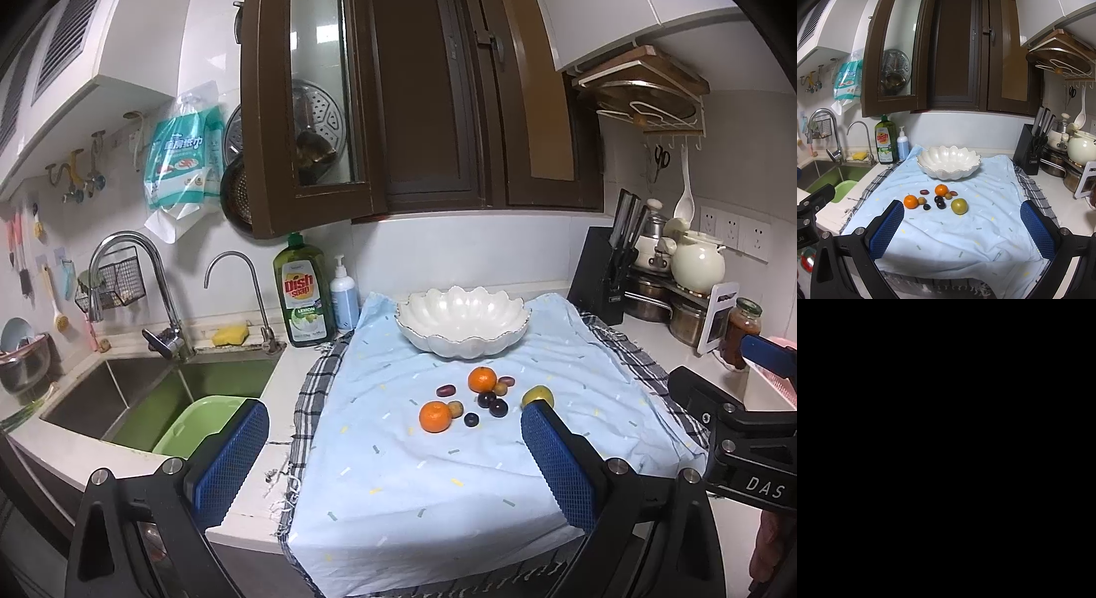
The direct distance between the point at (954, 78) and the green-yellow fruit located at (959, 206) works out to 726 millimeters.
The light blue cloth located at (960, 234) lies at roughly 305 millimeters from the camera.
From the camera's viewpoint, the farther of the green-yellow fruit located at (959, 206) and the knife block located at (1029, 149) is the knife block.
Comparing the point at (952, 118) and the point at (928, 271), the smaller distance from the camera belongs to the point at (928, 271).
